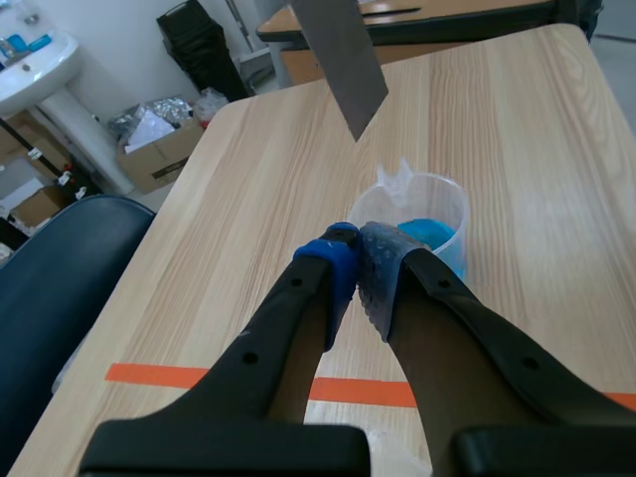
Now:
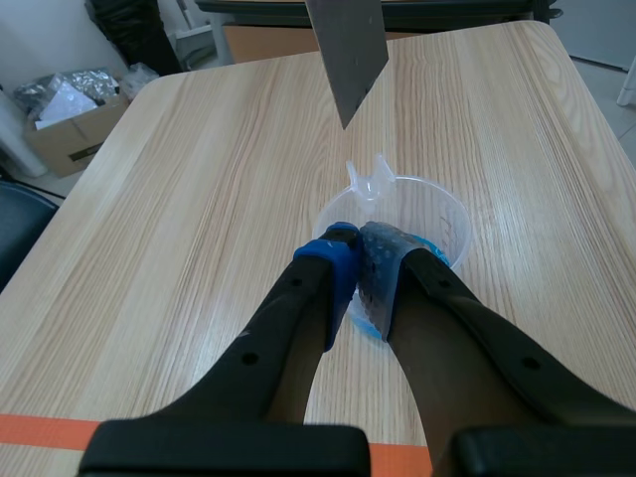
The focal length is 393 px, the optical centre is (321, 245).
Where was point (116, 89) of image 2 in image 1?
[190, 113]
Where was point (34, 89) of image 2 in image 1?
[123, 119]
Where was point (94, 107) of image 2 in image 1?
[172, 130]
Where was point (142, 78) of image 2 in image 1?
[212, 101]
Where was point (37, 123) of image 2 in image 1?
[126, 148]
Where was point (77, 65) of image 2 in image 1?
[157, 94]
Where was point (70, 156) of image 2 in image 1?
[152, 174]
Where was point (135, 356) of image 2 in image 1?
[219, 322]
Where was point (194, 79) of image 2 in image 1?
[256, 104]
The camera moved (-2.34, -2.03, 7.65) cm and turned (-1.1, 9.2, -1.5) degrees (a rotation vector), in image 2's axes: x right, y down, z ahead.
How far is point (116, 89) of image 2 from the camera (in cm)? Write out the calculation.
Match in image 1: (190, 113)
Lens distortion: small
With the camera's turn undone = (190, 113) rotated by (1.1, -9.2, 1.5) degrees = (118, 90)
Disparity in x = 118 - 116 = 2 px, too small to triangulate
Depth by eye ~ 193.0 cm
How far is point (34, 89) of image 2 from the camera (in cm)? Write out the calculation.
Match in image 1: (123, 119)
Lens distortion: small
With the camera's turn undone = (123, 119) rotated by (1.1, -9.2, 1.5) degrees = (38, 91)
Disparity in x = 38 - 34 = 4 px, too small to triangulate
Depth by eye ~ 188.9 cm
